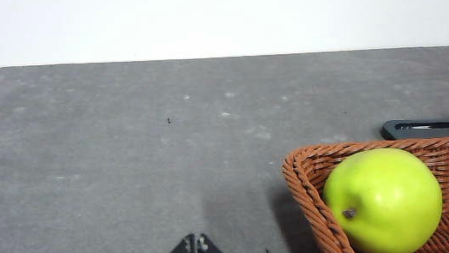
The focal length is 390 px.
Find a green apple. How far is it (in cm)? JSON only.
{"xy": [382, 194], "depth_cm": 24.1}
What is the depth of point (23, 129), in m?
0.51
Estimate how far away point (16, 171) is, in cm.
41.7
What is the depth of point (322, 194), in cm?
30.4
